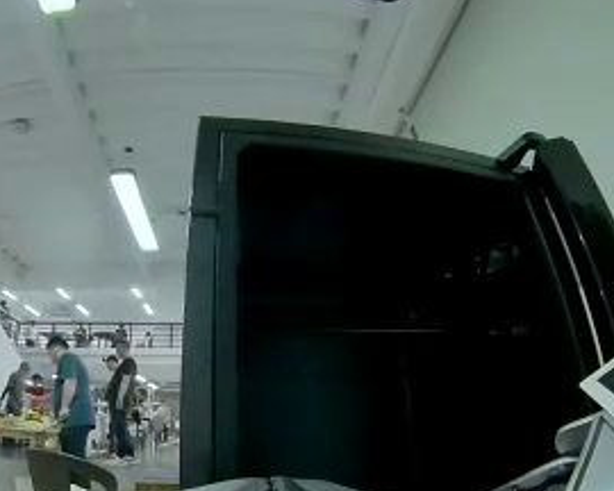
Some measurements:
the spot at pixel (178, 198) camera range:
375 cm
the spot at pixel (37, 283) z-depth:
412 cm
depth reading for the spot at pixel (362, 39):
242 cm
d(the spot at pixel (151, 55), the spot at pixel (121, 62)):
23 cm
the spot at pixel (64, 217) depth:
366 cm
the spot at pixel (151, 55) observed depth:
229 cm
